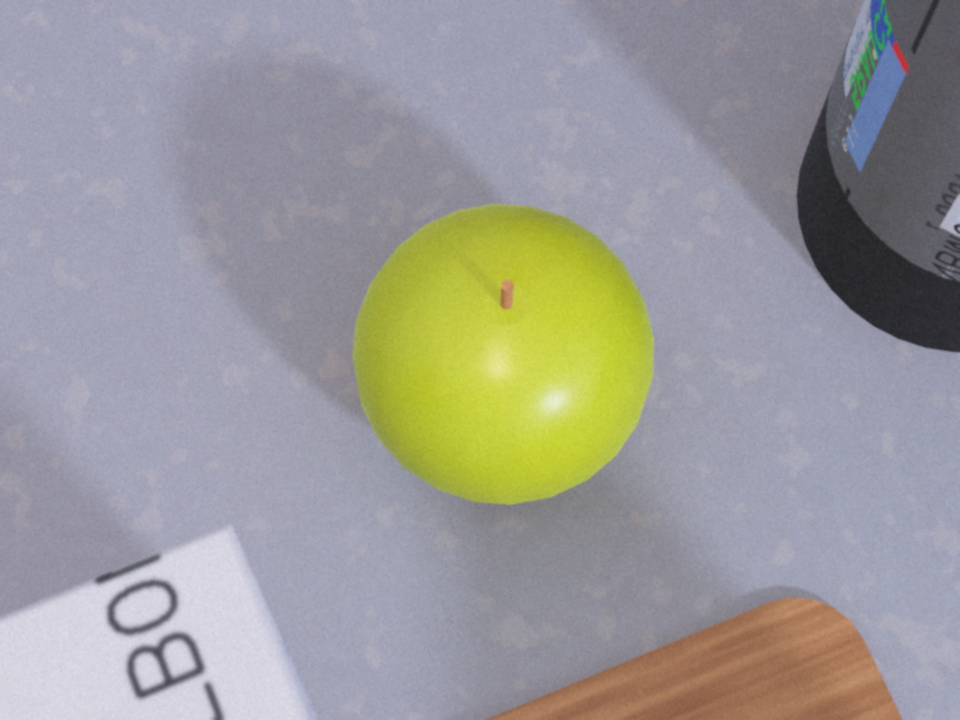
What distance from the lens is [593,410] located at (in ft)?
1.29

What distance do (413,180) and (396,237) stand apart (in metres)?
0.02

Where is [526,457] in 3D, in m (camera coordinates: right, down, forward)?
(0.010, 0.020, 0.393)

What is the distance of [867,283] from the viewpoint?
43.7cm

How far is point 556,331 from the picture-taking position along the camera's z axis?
1.274 feet

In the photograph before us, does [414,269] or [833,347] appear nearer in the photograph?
[414,269]

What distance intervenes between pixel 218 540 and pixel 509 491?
0.619 ft

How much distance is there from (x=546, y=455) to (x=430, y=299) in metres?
0.04

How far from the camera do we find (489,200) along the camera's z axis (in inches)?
18.22

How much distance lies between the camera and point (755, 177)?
46.6 cm

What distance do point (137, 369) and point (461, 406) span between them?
97 millimetres

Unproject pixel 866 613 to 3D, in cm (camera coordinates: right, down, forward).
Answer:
(8.7, 5.7, 43.0)

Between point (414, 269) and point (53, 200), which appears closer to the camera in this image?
point (414, 269)

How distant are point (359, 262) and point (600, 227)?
5.9cm

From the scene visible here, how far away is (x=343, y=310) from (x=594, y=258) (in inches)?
3.06

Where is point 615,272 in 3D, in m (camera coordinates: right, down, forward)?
(0.029, -0.019, 0.403)

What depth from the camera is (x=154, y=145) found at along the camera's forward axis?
1.532 feet

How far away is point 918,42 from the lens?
0.35 meters

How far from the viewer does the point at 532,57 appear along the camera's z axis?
476mm

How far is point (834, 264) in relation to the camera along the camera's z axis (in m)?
0.45
